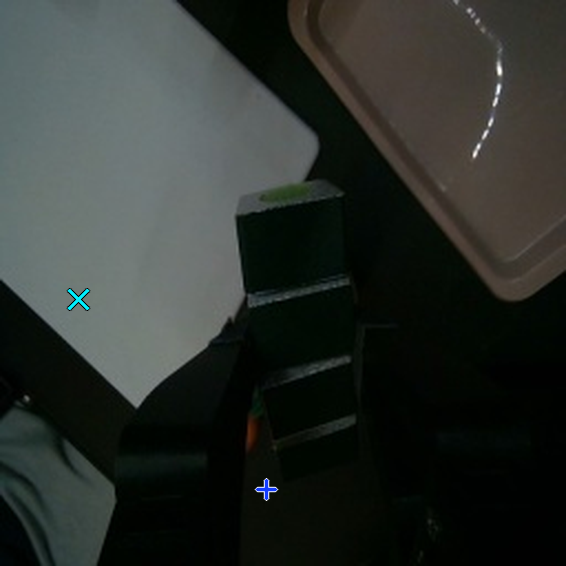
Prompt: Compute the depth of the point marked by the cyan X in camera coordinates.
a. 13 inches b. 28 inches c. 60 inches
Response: a

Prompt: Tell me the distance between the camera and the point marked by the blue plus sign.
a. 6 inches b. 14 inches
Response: b

